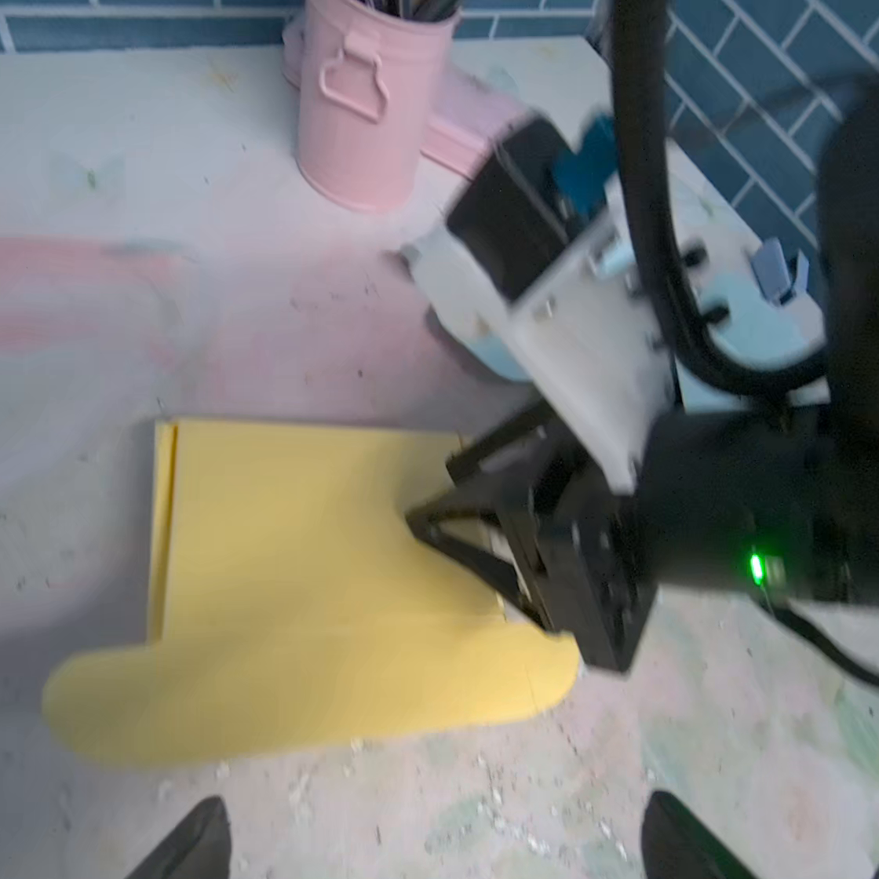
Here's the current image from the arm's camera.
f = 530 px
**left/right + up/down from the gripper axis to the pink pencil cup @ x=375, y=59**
The sideways and vertical offset from the gripper's axis to the pink pencil cup @ x=375, y=59 is 2.8 centimeters to the left and 17.2 centimeters up.

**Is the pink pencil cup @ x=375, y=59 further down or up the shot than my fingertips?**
In the shot, the pink pencil cup @ x=375, y=59 appears further up.

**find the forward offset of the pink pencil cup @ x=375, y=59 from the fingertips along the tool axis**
33.0 centimeters from the fingertips.

